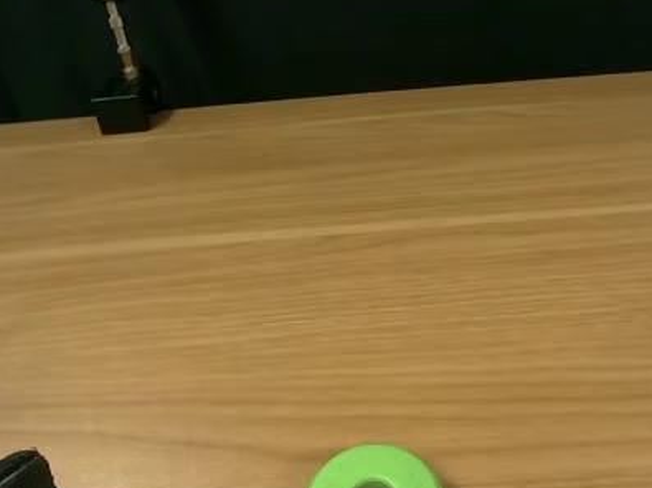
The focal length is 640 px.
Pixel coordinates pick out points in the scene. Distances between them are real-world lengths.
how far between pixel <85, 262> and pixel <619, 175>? 0.37 m.
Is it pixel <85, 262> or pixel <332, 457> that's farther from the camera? Pixel <85, 262>.
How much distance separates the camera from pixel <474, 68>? 0.69 m.
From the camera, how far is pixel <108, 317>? 0.38 m.
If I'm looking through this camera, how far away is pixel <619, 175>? 0.44 m.
